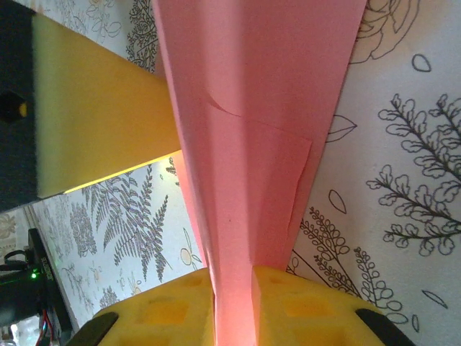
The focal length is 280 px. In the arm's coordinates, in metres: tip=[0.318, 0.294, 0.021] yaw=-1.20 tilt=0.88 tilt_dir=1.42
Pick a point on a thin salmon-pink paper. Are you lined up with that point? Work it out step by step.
Thin salmon-pink paper: at (255, 68)
Where the gripper would land if lowered vertically: (236, 280)
Offset right in the picture: about 0.013 m
Offset up in the picture: about 0.065 m
Picture right, in the arm's axes = (cos(yaw), sin(yaw)) = (cos(-1.20), sin(-1.20)) = (0.362, -0.932)
Picture up, in the arm's axes = (-sin(yaw), cos(yaw)) = (0.932, 0.362)
Move = offset right * picture right + offset up * picture up = 0.013 * (0.362, -0.932) + 0.065 * (0.932, 0.362) = (0.065, 0.011) m
New position = tip + move = (0.318, 0.294) + (0.065, 0.011) = (0.383, 0.305) m
Distance to move = sqrt(0.065^2 + 0.011^2) = 0.066 m
Lined up (within 0.02 m)? 0.066 >= 0.02, so no
